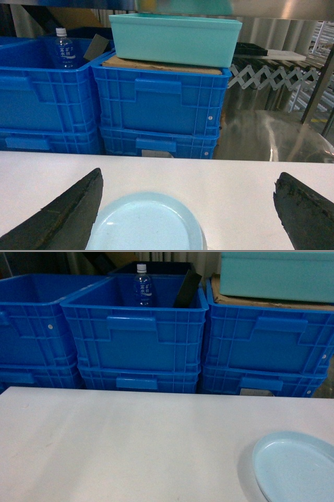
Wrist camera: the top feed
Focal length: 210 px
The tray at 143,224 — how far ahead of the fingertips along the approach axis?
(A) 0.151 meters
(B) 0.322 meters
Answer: A
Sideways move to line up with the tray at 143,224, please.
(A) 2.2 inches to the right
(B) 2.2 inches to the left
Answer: B
